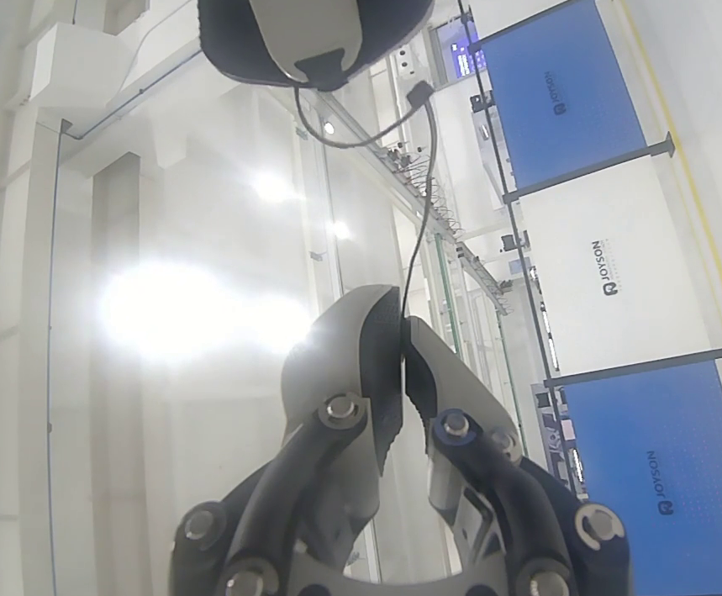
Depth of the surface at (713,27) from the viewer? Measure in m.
approx. 1.64 m
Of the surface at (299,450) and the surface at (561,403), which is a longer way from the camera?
the surface at (561,403)
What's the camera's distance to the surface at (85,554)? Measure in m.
approx. 3.70 m
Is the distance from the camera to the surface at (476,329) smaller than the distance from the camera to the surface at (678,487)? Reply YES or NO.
NO
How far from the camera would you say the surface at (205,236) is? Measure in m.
approx. 4.67 m
